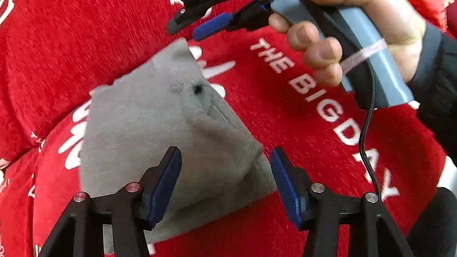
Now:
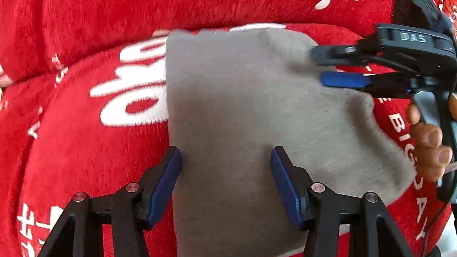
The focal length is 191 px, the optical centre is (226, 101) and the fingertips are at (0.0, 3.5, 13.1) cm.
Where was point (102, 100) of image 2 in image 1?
[66, 154]
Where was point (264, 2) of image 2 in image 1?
[152, 35]
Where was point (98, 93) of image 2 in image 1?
[63, 150]
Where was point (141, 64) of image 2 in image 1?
[86, 119]
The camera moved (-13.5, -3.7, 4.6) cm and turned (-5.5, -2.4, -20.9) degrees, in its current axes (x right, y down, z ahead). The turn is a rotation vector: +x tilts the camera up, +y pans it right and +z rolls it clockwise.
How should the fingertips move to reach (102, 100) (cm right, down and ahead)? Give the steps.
Match in image 1: (66, 154)
Lens distortion: too large to triangulate
Depth ≈ 23.1 cm
Right of the camera ≈ -17.5 cm
Down from the camera ≈ -0.1 cm
From the fingertips = (right, down, depth) - fingertips = (-17.5, -0.1, 23.1) - (0.0, 3.5, 13.1) = (-17.5, -3.6, 10.0) cm
Between the fingers? no
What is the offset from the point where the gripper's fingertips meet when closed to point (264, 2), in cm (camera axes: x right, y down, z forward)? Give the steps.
Match in image 1: (152, 35)
Lens distortion: too large to triangulate
Depth ≈ 28.7 cm
Right of the camera ≈ 6.4 cm
Down from the camera ≈ -16.6 cm
From the fingertips = (right, down, depth) - fingertips = (6.4, -16.6, 28.7) - (0.0, 3.5, 13.1) = (6.4, -20.1, 15.6) cm
Between the fingers? no
